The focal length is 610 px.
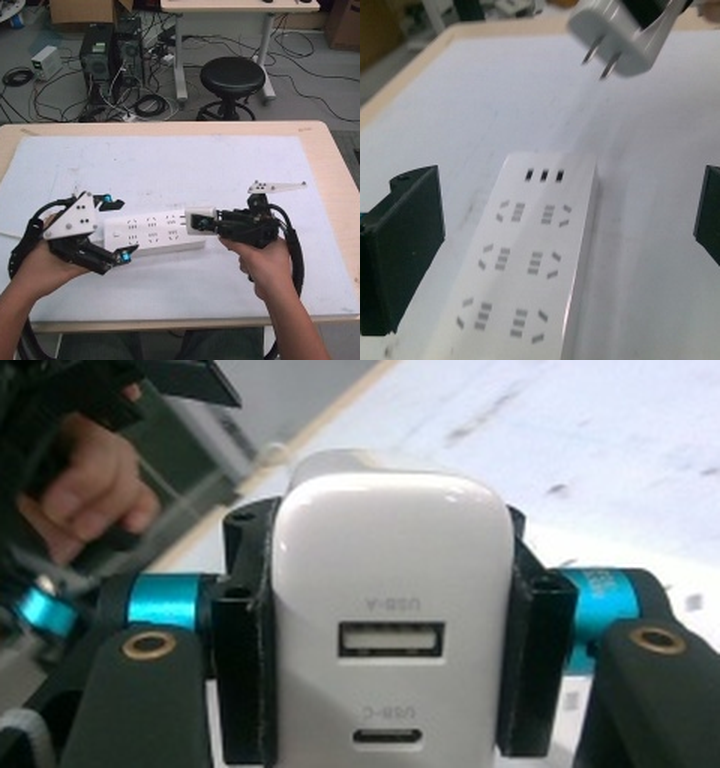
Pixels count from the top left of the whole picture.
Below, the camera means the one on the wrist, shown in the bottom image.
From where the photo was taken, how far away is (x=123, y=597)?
90 millimetres

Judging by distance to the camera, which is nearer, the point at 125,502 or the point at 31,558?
the point at 31,558

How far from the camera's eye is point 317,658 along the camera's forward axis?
90 mm

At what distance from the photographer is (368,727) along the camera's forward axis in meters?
0.093

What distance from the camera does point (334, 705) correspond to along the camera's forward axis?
0.092 metres

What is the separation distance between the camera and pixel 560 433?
377mm

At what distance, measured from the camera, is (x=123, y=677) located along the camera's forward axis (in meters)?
0.067

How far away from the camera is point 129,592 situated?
9.0 centimetres

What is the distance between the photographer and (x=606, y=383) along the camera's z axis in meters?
0.389

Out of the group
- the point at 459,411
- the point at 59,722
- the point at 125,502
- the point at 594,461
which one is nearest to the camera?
the point at 59,722

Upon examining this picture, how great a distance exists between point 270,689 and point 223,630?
13 mm

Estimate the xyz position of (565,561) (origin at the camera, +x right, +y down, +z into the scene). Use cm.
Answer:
(8.6, -0.1, 26.1)

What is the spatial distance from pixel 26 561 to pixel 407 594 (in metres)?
0.159

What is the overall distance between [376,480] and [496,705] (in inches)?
1.55

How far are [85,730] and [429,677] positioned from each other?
5.1 cm

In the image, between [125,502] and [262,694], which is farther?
[125,502]

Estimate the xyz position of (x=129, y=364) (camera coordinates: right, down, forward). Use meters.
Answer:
(-0.085, -0.074, 0.219)
